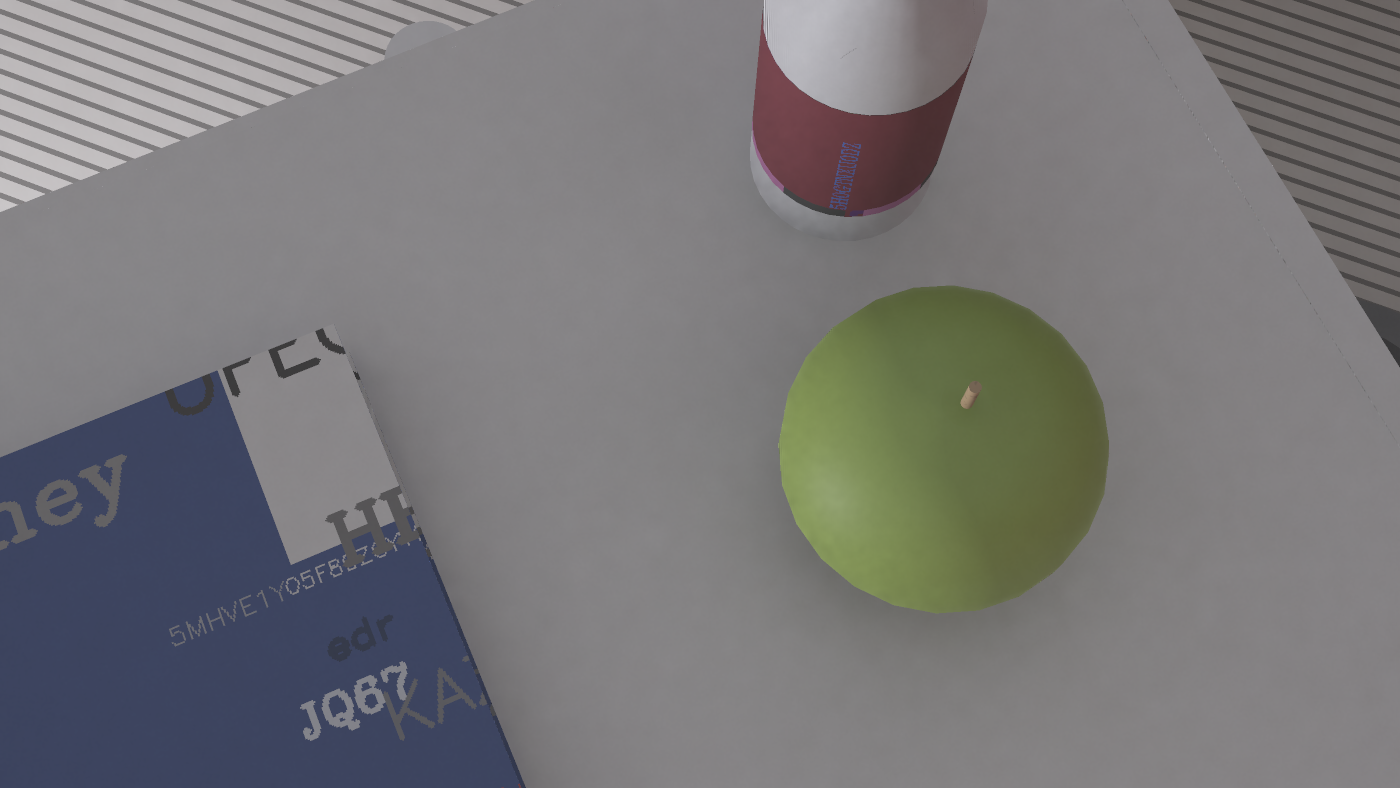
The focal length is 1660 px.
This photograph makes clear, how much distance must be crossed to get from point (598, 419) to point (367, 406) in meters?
0.056

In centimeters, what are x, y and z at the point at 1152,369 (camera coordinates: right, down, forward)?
(11.1, -0.6, 40.6)

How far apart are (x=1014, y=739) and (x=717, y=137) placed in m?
0.166

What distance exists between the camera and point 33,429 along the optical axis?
397 mm

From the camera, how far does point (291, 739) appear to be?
0.356 metres

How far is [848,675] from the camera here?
1.252ft

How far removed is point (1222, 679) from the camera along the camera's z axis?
38.3 centimetres

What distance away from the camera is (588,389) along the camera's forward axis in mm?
402

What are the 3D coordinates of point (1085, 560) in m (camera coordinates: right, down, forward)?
(0.091, 0.039, 0.391)

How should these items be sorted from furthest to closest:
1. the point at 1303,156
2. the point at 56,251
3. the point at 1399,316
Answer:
the point at 1303,156 → the point at 1399,316 → the point at 56,251

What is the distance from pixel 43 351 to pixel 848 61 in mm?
209

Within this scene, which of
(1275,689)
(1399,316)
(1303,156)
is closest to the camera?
(1275,689)

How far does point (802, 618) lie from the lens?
0.386 meters

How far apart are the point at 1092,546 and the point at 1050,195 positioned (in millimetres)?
91

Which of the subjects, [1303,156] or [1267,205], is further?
[1303,156]

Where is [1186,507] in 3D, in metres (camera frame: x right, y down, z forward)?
(0.116, 0.027, 0.395)

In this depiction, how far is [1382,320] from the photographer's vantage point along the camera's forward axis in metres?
0.849

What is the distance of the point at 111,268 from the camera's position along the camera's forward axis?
411 mm

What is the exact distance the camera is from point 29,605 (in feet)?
1.196

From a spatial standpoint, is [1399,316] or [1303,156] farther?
[1303,156]

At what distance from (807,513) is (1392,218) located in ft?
2.247

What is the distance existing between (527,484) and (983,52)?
0.539 feet

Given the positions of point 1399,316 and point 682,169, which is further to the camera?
point 1399,316
